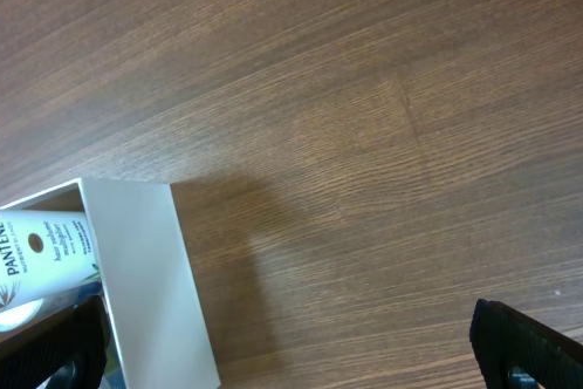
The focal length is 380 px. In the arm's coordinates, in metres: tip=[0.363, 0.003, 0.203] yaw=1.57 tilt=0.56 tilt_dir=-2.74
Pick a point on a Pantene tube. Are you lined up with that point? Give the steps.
Pantene tube: pixel (11, 256)
Spot straight below the gripper: (363, 241)
Offset right in the image ~ -0.179 m
Offset up in the image ~ -0.001 m
Image right, in the arm's axes = (cos(yaw), sin(yaw)) = (cos(1.57), sin(1.57)) = (0.001, 1.000)
Image up, in the arm's axes = (-sin(yaw), cos(yaw)) = (-1.000, 0.001)
Move = offset right * image right + offset up * image up = -0.179 * (0.001, 1.000) + (-0.001) * (-1.000, 0.001) = (0.001, -0.179) m
Target = tip + move = (0.363, 0.003) + (0.001, -0.179) = (0.364, -0.176) m
Length of the move = sqrt(0.001**2 + (-0.179)**2) = 0.179 m
Lined up (within 0.02 m)? 0.179 >= 0.02, so no
